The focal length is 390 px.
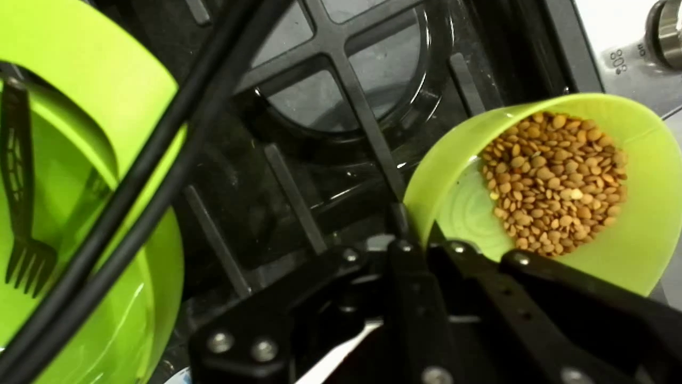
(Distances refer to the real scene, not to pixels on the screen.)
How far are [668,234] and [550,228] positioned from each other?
0.05m

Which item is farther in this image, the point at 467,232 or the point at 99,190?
the point at 99,190

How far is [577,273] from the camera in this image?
0.377 feet

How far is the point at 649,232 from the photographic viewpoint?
0.18 m

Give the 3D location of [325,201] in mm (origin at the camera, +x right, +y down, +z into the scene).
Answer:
(-13, 8, 312)

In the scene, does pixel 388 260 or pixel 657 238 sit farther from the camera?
pixel 657 238

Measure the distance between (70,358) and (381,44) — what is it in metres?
0.26

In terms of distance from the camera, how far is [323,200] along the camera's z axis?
31.3 cm

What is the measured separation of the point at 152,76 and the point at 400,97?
0.513 ft

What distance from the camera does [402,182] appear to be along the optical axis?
0.23 m

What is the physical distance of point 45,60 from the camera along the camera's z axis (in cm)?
14.0

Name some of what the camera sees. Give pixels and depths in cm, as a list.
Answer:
- black fork [19, 171]: 16.7 cm

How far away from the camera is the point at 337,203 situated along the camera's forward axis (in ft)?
1.01

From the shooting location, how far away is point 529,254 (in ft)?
0.40

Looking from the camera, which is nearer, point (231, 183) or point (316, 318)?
point (316, 318)

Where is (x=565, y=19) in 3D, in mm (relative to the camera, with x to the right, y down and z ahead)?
(123, -95, 215)

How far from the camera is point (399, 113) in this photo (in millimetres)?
272

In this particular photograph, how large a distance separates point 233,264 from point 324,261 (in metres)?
0.15
